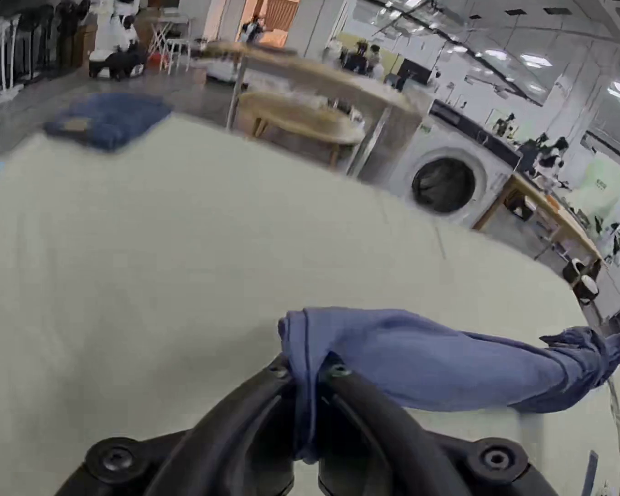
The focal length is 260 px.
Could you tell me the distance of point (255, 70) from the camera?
40.77 inches

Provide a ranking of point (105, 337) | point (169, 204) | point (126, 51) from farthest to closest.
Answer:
point (126, 51) → point (169, 204) → point (105, 337)

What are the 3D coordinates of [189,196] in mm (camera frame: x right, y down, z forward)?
(-198, -85, 393)

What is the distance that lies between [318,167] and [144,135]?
1.397ft

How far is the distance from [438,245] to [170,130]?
69.6 cm

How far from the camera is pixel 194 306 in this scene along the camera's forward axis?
0.902 ft

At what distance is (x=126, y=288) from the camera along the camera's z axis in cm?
24.9

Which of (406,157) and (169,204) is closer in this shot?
(169,204)

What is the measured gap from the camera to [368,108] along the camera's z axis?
3.662 ft

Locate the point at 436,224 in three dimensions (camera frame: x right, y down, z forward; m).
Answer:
(0.349, -0.061, 0.660)

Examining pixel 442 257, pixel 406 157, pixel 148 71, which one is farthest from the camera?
pixel 148 71

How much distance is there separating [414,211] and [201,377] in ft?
2.083

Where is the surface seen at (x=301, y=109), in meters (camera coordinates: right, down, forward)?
(-0.047, -0.830, 1.410)

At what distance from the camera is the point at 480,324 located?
436 mm

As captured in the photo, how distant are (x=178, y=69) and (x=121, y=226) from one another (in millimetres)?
3950

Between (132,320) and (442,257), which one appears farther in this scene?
(442,257)

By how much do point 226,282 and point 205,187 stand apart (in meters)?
0.201

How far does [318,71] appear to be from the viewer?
0.919m

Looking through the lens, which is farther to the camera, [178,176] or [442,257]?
[442,257]

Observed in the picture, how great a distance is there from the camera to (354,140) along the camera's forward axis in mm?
1302

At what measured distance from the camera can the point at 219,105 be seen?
2210 millimetres

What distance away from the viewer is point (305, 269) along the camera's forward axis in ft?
1.258

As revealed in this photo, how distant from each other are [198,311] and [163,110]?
0.552m
